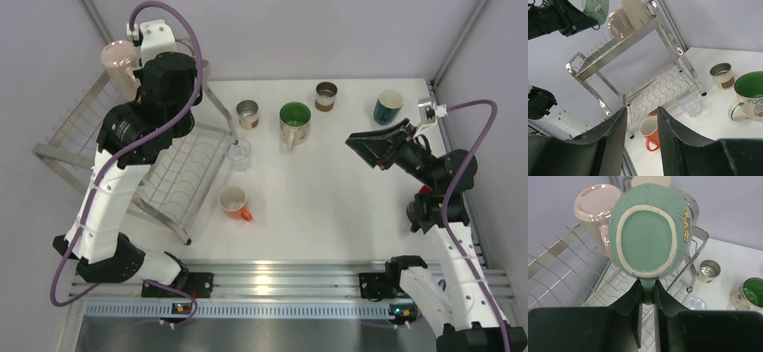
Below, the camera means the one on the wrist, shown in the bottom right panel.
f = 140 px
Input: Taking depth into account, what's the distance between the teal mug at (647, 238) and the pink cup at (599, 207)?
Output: 15.5 centimeters
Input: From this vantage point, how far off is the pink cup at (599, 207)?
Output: 21.5 centimeters
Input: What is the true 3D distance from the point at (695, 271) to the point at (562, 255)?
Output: 45.3 centimeters
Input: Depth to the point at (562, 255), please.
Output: 48.8 centimeters
